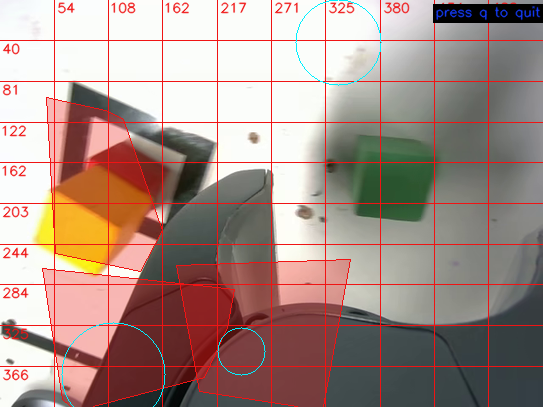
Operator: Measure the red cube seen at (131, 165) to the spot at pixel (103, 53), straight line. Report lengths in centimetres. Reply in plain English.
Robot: Around 7.5 cm, point to point.
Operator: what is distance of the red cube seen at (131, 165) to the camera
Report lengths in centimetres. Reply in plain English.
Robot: Close to 21.9 cm.
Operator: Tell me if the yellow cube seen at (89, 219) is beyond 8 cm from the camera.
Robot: yes
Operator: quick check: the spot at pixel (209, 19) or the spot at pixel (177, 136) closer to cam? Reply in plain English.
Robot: That's the spot at pixel (209, 19).
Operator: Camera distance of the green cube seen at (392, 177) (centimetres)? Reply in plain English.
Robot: The depth is 18.6 cm.
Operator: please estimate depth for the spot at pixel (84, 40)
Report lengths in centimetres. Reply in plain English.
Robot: The depth is 21.2 cm.
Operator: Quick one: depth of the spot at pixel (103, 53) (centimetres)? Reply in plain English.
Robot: Looks like 21.4 cm.
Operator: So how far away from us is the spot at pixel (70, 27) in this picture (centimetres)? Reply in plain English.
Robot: Roughly 20.9 cm.
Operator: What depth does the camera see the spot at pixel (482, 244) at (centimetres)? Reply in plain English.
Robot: It's 23.9 cm away.
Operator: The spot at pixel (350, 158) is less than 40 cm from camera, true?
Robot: yes
